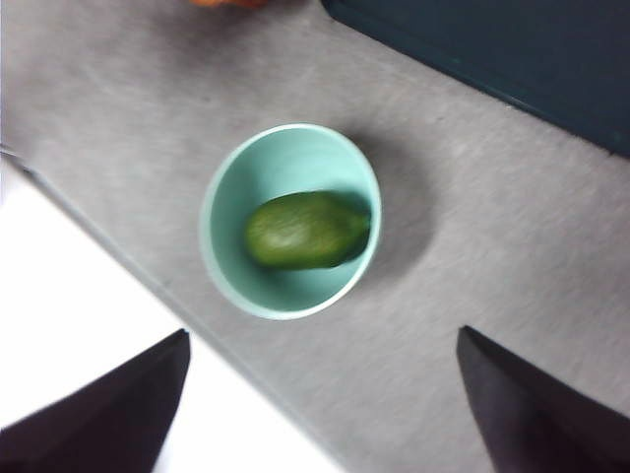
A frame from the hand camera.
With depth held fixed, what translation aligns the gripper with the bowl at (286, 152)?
left 0.025 meters, then up 0.015 meters
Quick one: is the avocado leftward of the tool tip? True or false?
true
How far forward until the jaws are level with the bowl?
0.202 meters
